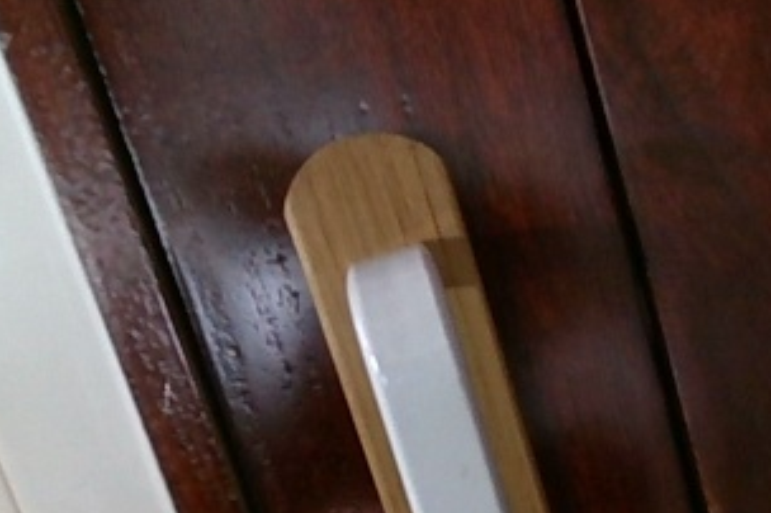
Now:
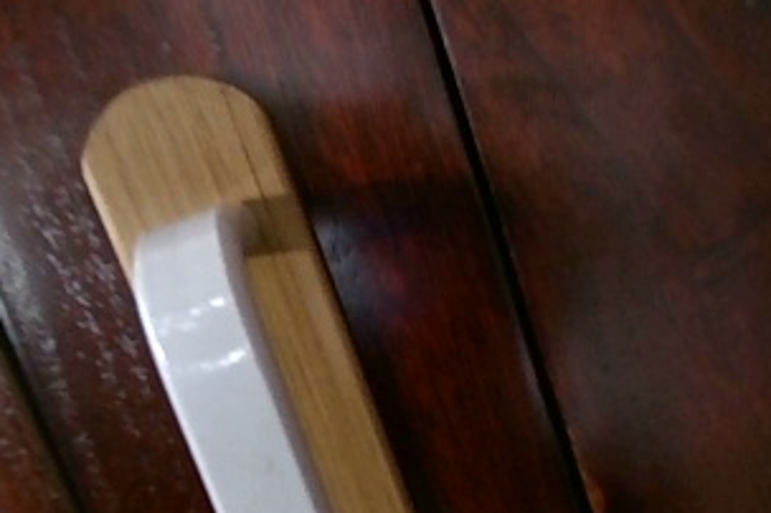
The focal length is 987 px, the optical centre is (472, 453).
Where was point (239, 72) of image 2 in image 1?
[424, 130]
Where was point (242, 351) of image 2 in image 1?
[446, 370]
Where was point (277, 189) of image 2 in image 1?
[453, 232]
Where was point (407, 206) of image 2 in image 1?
[562, 250]
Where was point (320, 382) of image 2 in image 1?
[480, 401]
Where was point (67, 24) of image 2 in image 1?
[278, 84]
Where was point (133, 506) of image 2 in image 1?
[301, 508]
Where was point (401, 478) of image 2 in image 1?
[543, 489]
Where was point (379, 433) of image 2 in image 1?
[528, 448]
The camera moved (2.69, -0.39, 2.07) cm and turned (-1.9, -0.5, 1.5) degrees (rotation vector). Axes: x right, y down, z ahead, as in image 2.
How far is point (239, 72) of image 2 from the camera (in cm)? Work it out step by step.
Same point in image 1: (424, 130)
Lens distortion: small
With the camera's turn undone = (424, 130) rotated by (1.9, 0.5, -1.5) degrees = (423, 95)
Shift in x = 423 - 239 = 184 px
Pixels from centre = 423 - 472 = -49 px
Depth = (focal length × move right - pixels from centre × move ahead) / shift = (987 × 2.69 - (-49) × 2.07) / 184 = (2655.03 - (-101.43)) / 184 = 2756.46 / 184 = 15.0 cm
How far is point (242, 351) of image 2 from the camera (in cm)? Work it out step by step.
Same point in image 1: (446, 370)
Lens distortion: small
With the camera's turn undone = (446, 370) rotated by (1.9, 0.5, -1.5) degrees = (452, 338)
Shift in x = 452 - 242 = 210 px
Pixels from centre = 452 - 472 = -20 px
Depth = (focal length × move right - pixels from centre × move ahead) / shift = (987 × 2.69 - (-20) × 2.07) / 210 = (2655.03 - (-41.4)) / 210 = 2696.43 / 210 = 12.8 cm
